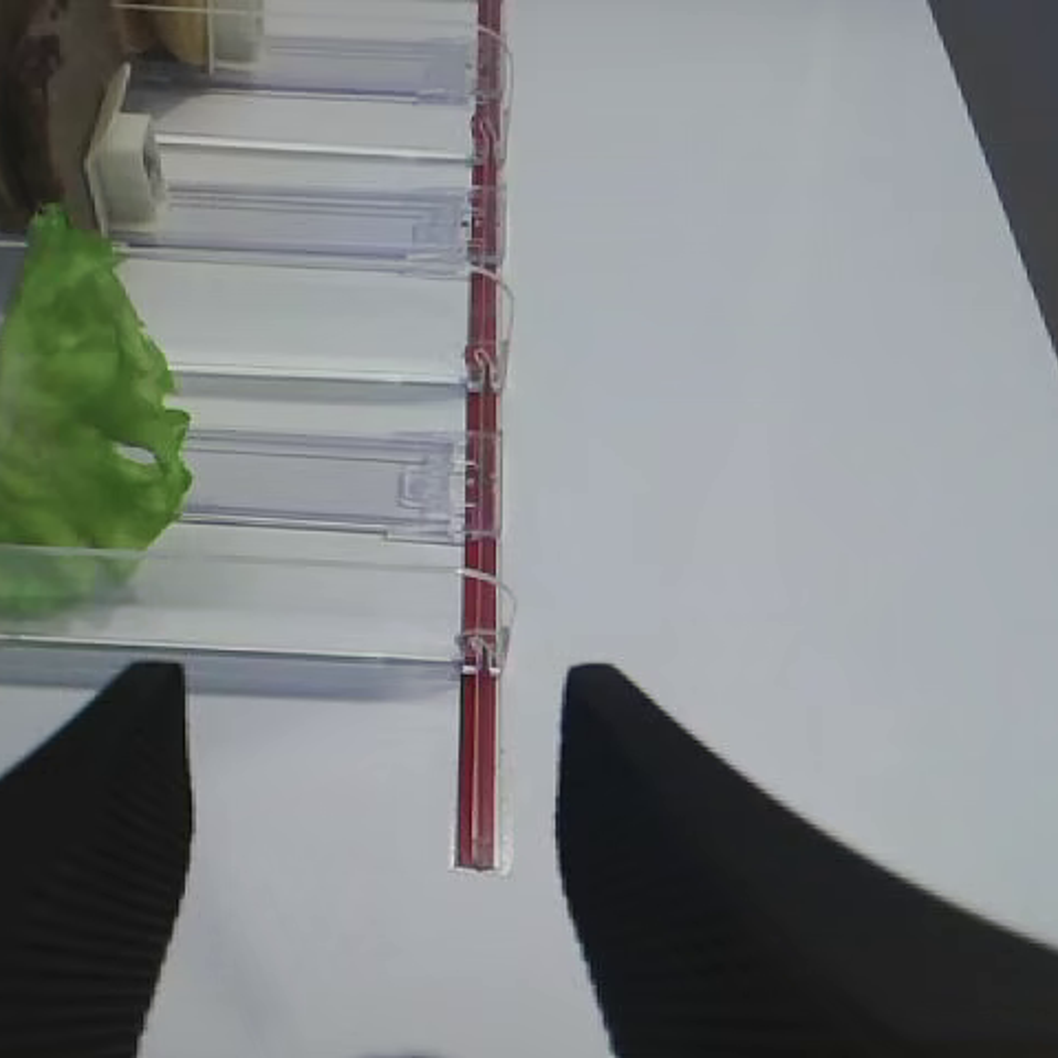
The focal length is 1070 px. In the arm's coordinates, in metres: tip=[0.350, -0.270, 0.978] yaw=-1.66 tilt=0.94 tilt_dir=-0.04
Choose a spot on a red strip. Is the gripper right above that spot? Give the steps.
Red strip: pixel (477, 827)
Where the gripper would land: (418, 970)
Gap right in the picture ≈ 0.016 m
Gap up in the picture ≈ 0.036 m
Picture right, in the arm's axes = (cos(yaw), sin(yaw)) = (cos(-1.66), sin(-1.66)) = (-0.089, -0.996)
Picture up, in the arm's axes = (-sin(yaw), cos(yaw)) = (0.996, -0.089)
Move = gap right × picture right + gap up × picture up = 0.016 × (-0.089, -0.996) + 0.036 × (0.996, -0.089) = (0.034, -0.019) m
New position = tip + move = (0.350, -0.270) + (0.034, -0.019) = (0.384, -0.289) m
Distance to move = √(0.034² + (-0.019)²) = 0.039 m
Lined up (within 0.02 m)? 0.039 ≥ 0.02, so no
